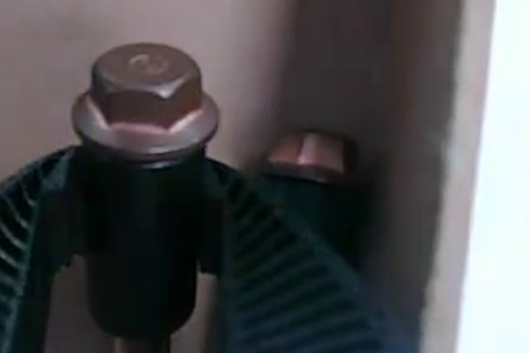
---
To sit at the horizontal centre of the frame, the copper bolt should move right.
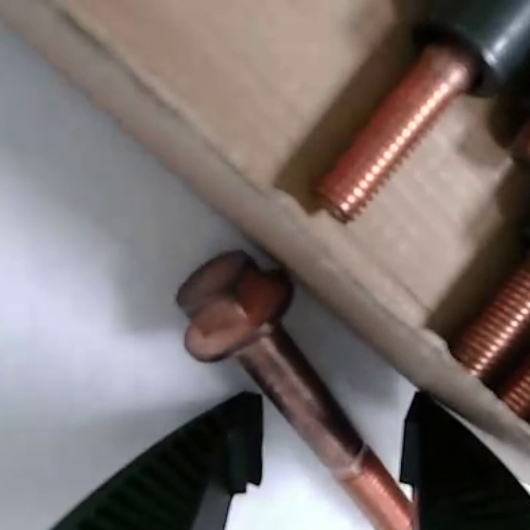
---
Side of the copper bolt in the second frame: right.
